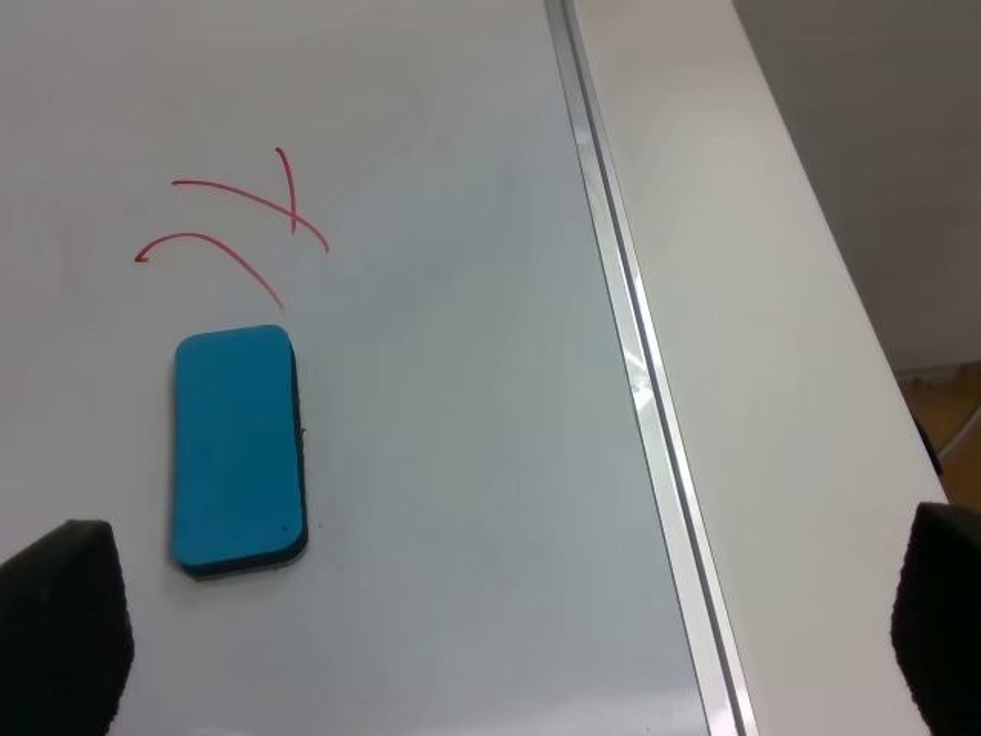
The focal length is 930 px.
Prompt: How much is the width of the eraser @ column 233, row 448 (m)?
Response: Close to 0.054 m.

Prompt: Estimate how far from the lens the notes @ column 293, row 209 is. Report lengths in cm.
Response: 52.1 cm, roughly.

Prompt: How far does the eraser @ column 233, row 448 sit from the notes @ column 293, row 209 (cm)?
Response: Straight line: 17.4 cm.

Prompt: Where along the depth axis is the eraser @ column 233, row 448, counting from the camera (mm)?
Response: I'd say 398 mm.

